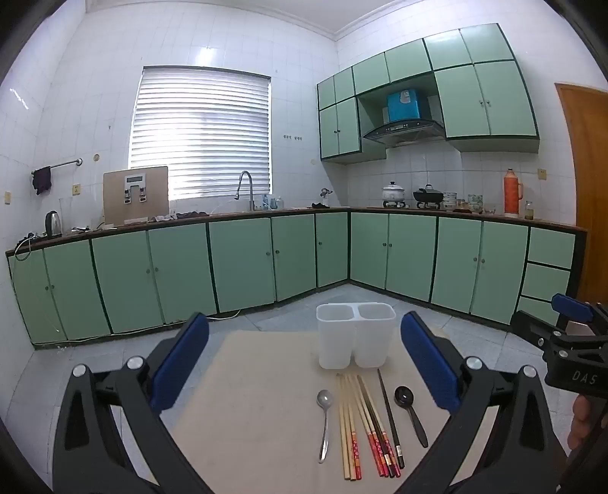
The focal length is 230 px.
What's the distance to pixel 145,148 from the camera position? Roughly is fine.
The depth is 1.6 metres.
If I'm looking through this camera, how far away is pixel 285,270? Roughly is fine.
1.9 metres from the camera.
Does pixel 380,167 fall at a range of less than 1 metre from the camera? Return a boolean.
False
